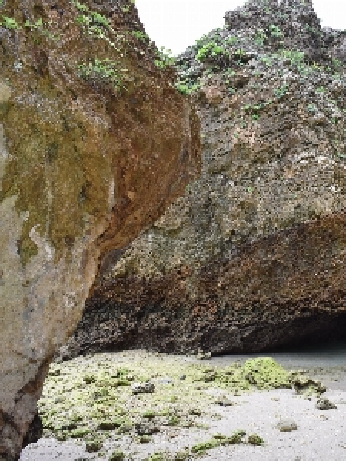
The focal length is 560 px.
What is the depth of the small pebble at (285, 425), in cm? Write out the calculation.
Edge pixels: (276, 425), (297, 425)
Real span ≈ 22.3 cm
Span in the image = 297 − 276 = 21 px
Distance = focal length × real span ÷ span in the image = 560 × 22.3 ÷ 21 = 594.7 cm
